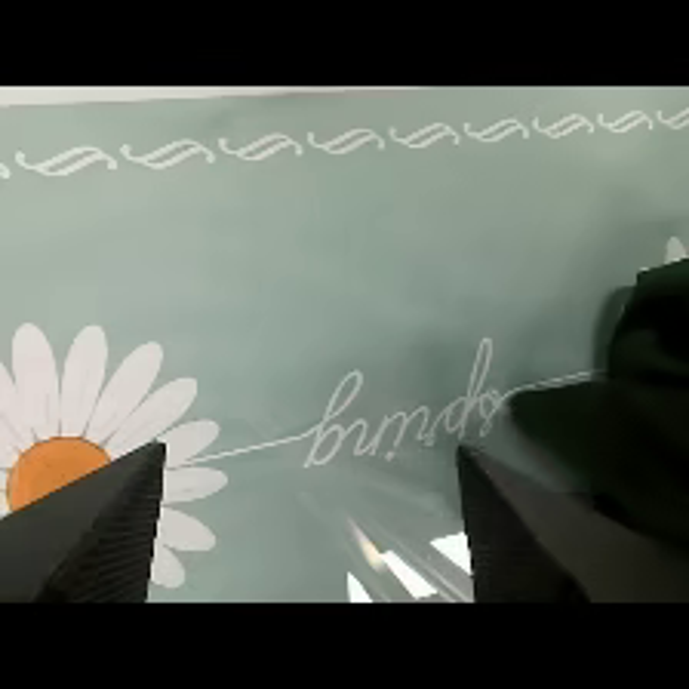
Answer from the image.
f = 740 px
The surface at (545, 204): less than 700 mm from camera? yep
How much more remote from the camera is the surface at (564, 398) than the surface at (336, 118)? approx. 48 mm
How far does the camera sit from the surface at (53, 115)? approx. 248 mm
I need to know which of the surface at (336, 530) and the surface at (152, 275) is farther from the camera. the surface at (336, 530)
